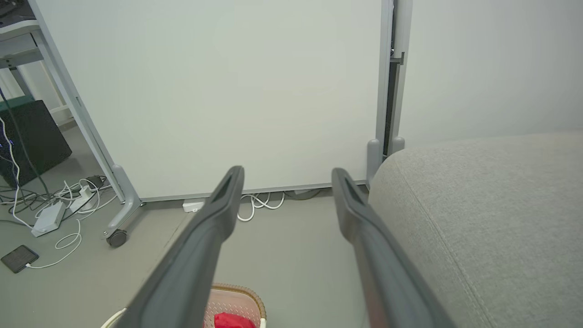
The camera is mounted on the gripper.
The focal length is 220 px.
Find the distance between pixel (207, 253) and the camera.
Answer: ~6.9 centimetres
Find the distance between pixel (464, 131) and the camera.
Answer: ~70.0 centimetres
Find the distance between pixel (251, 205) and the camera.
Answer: ~90.0 centimetres
